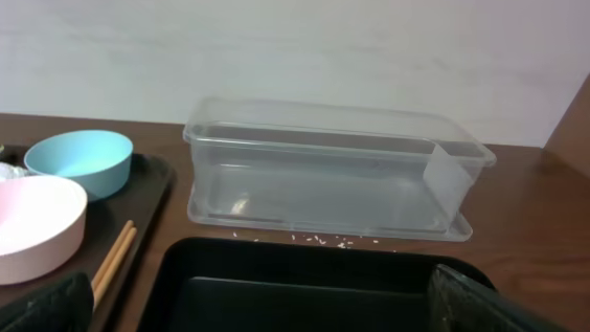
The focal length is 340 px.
Question: The gripper must shift which way to line up with the light blue bowl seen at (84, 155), left or right? Reply in plain English.
Answer: The light blue bowl? left.

Question: what correction lines the end effector up with the black tray seen at (256, 302)? horizontal and vertical
I need it in mm. Reply in plain English.
Answer: Jog 3 millimeters to the right and 151 millimeters down.

Question: From the fingertips, how far forward (along the gripper axis) is the light blue bowl? I need it in mm. Reply in plain English.
Answer: Around 346 millimeters forward.

Question: How far from the camera would you say the black tray seen at (256, 302) is? I need it in mm. Reply in plain English.
Answer: Roughly 293 millimeters.

